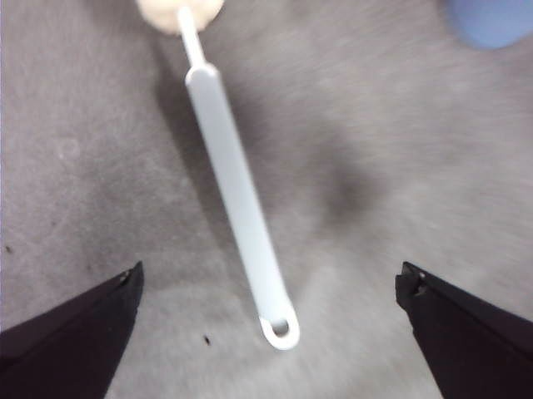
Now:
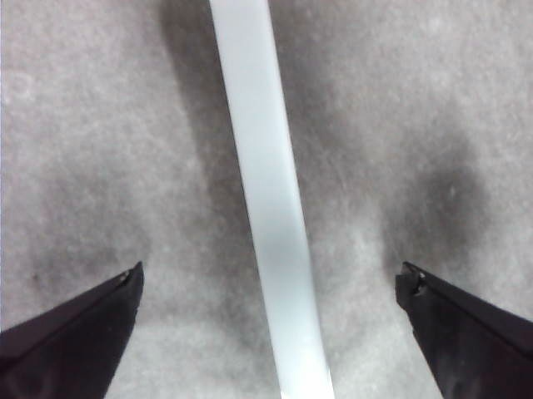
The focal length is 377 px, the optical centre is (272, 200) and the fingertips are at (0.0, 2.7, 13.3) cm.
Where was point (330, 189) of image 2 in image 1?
[275, 186]
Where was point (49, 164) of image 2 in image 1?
[92, 192]
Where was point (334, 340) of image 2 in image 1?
[291, 281]
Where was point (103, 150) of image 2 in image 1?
[127, 179]
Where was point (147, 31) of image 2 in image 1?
[149, 105]
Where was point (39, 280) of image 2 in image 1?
[91, 269]
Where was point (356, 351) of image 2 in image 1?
[307, 287]
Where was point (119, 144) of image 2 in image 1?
[137, 175]
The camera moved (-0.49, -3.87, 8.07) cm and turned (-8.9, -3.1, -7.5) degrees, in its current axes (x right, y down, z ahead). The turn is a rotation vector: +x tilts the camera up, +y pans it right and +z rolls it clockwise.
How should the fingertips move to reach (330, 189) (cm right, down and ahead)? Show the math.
Same point in image 1: (275, 186)
Lens distortion: small
Corrected for the turn = (275, 186) rotated by (8.9, 3.1, 7.5) degrees = (301, 128)
Parallax in y = 128 - 189 = -61 px
Pixels from centre = 128 - 200 = -72 px
Depth = (focal length * move down - pixels from centre * move ahead) / parallax = (377 * (-3.87) - (-72) * 8.07) / (-61) = (-1458.99 - (-581.04)) / (-61) = -877.95 / (-61) = 14.4 cm
Right of the camera = (x - centre x) * depth / focal length = (330 - 272) * 14.4 / 377 = 2.2 cm
Down from the camera = (y - centre y) * depth / focal length = (189 - 200) * 14.4 / 377 = -0.4 cm
Offset = (right, down, depth) - fingertips = (2.2, -0.4, 14.4) - (0.0, 2.7, 13.3) = (2.2, -3.1, 1.1) cm
Between the fingers? no
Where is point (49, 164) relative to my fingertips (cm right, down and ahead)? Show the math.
Same point in image 1: (92, 192)
Lens distortion: small
Corrected for the turn = (92, 192) rotated by (8.9, 3.1, 7.5) degrees = (119, 112)
Parallax in x = 119 - 49 = 70 px
Pixels from centre = 119 - 272 = -153 px
Depth = (focal length * move right - pixels from centre * move ahead) / parallax = (377 * (-0.49) - (-153) * 8.07) / 70 = (-184.73 - (-1234.71)) / 70 = 1049.98 / 70 = 15.0 cm
Right of the camera = (x - centre x) * depth / focal length = (49 - 272) * 15.0 / 377 = -8.9 cm
Down from the camera = (y - centre y) * depth / focal length = (164 - 200) * 15.0 / 377 = -1.4 cm
Offset = (right, down, depth) - fingertips = (-8.9, -1.4, 15.0) - (0.0, 2.7, 13.3) = (-8.9, -4.1, 1.7) cm
Between the fingers? no
